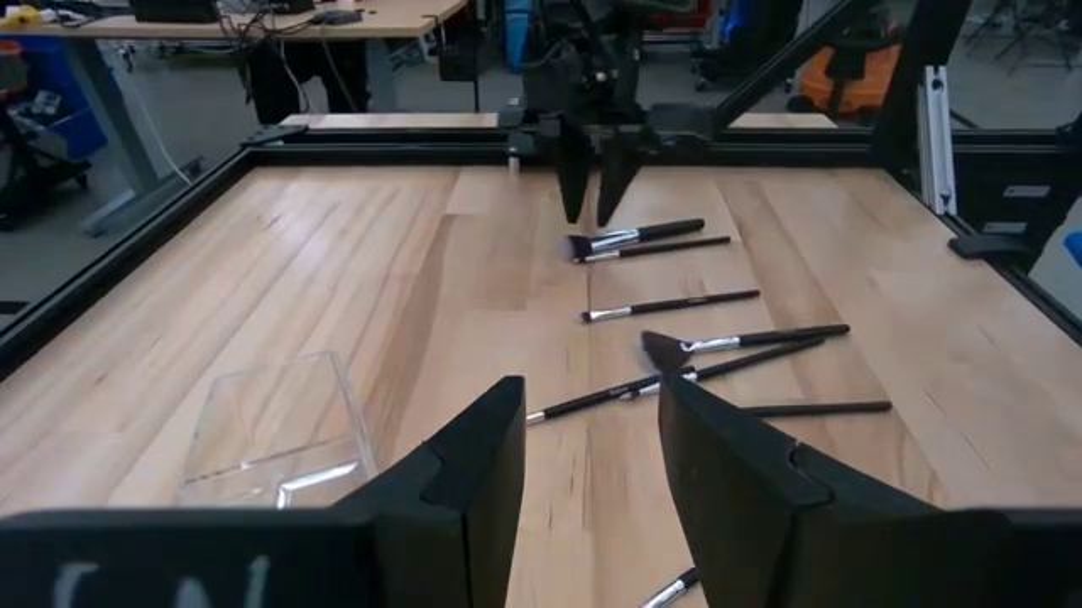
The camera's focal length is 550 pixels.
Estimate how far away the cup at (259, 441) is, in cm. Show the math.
Real size: about 9.8 cm
Endpoints: (187, 457), (362, 419)
Apparent size = sqrt((362 - 187)^2 + (457 - 419)^2) = 179 px
Distance = focal length * real size / apparent size = 550 * 9.8 / 179 = 30.1 cm
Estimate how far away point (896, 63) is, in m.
0.546
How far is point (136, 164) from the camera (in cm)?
246.9
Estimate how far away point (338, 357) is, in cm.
37.4
